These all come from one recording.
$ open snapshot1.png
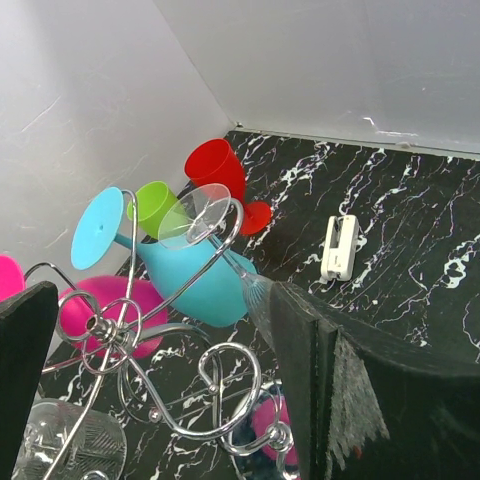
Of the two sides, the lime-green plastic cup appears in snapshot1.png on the left.
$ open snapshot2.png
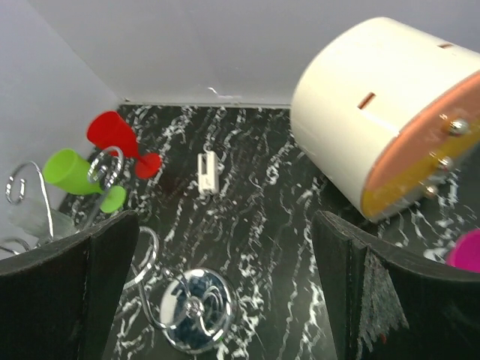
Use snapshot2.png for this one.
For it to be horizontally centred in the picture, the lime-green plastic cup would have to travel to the right.
